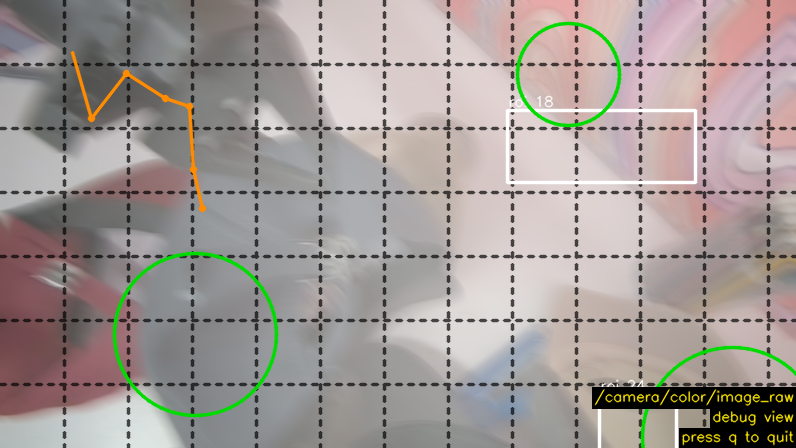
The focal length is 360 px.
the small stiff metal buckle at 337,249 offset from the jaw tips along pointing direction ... 7 centimetres
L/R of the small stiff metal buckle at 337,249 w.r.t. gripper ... left
